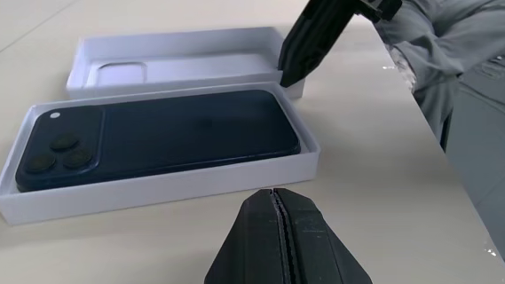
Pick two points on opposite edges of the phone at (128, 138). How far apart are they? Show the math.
Actual size ≈ 15.6 cm
Edges: (23, 152), (287, 118)
Size in pixels = √((287 − 23)² + (152 − 118)²) = 266 px
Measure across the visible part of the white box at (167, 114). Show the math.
Actual size ≈ 19.8 cm
Edges: (17, 137), (300, 95)
Size in pixels = √((300 − 17)² + (137 − 95)²) = 286 px
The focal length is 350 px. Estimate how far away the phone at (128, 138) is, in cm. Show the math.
Depth = focal length × actual size / size in pixels = 350 × 15.6 / 266 = 20.5 cm
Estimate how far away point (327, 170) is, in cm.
21.9
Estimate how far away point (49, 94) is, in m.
0.277
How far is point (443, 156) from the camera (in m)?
0.236
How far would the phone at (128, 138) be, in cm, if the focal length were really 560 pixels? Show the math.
Depth = focal length × actual size / size in pixels = 560 × 15.6 / 266 = 32.8 cm
